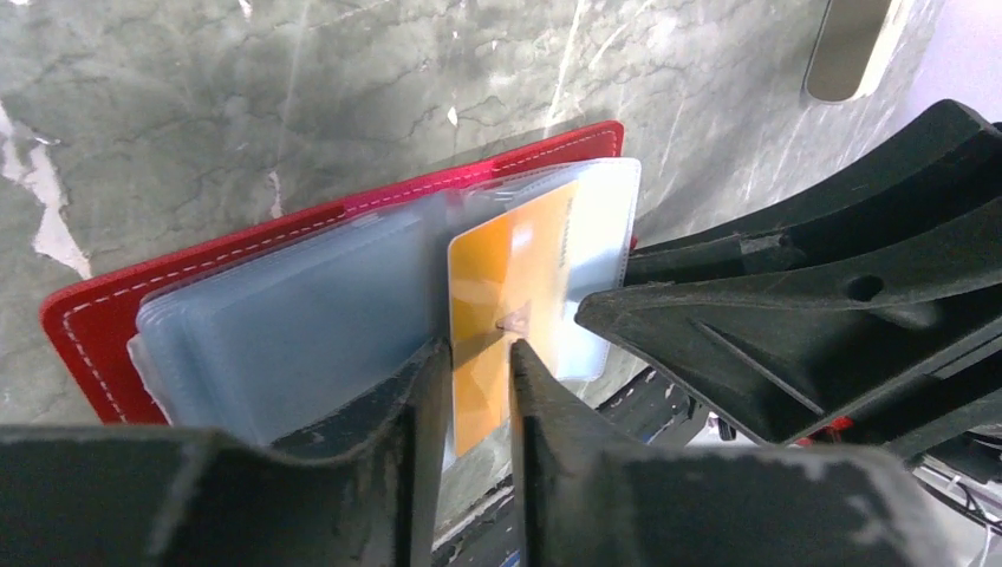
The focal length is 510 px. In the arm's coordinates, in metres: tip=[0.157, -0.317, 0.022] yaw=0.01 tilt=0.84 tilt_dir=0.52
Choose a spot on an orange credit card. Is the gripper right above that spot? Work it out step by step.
Orange credit card: at (509, 254)
Where the gripper would land: (476, 345)
Gap right in the image ≈ 0.012 m
Gap up in the image ≈ 0.025 m
Image right, in the arm's axes = (cos(yaw), sin(yaw)) = (cos(0.01), sin(0.01)) = (1.000, 0.010)
Image up, in the arm's axes = (-sin(yaw), cos(yaw)) = (-0.010, 1.000)
Move = gap right · image right + gap up · image up = 0.012 · (1.000, 0.010) + 0.025 · (-0.010, 1.000) = (0.012, 0.025) m
Goal = tip + move = (0.157, -0.317) + (0.012, 0.025) = (0.169, -0.292) m
Length of the move = √(0.012² + 0.025²) = 0.028 m
Lined up (within 0.02 m)? 0.028 ≥ 0.02, so no
